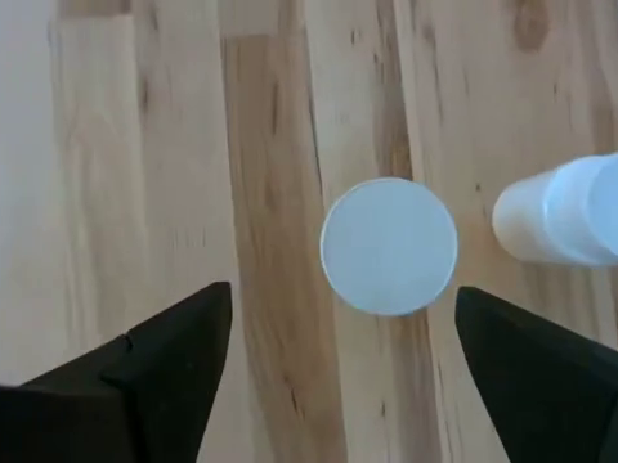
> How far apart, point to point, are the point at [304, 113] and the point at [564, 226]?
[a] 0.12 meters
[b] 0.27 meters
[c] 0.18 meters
[a] 0.12 meters
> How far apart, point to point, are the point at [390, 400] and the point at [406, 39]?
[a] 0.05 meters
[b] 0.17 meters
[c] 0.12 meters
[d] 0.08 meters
[b] 0.17 meters
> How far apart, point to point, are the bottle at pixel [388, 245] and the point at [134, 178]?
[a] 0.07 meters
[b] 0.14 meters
[b] 0.14 meters
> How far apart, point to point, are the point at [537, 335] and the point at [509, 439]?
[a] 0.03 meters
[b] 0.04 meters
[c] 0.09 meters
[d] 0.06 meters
[a] 0.03 meters
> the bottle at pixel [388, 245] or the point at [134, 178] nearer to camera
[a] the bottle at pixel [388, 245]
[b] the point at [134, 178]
[a] the bottle at pixel [388, 245]
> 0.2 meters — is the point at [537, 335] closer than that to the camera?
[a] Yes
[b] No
[a] Yes
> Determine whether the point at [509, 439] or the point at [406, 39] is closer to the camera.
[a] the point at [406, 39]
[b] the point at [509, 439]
[b] the point at [509, 439]
